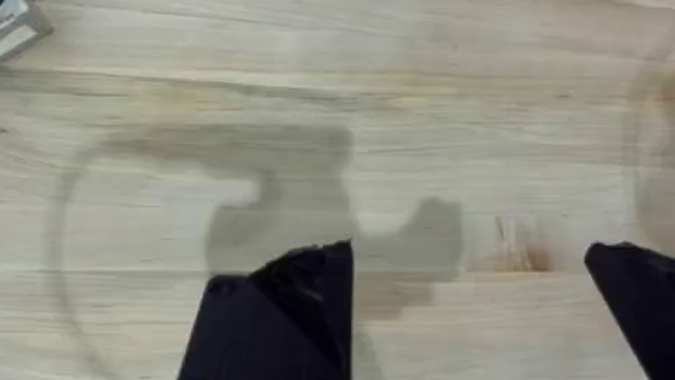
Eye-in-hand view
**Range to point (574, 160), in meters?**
around 0.43 meters

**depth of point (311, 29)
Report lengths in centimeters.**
around 40 centimeters

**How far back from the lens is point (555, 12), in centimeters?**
around 43 centimeters

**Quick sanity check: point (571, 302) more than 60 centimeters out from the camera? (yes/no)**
no

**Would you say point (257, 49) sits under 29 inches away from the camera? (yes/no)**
yes

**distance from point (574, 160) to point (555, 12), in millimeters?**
around 124 millimeters

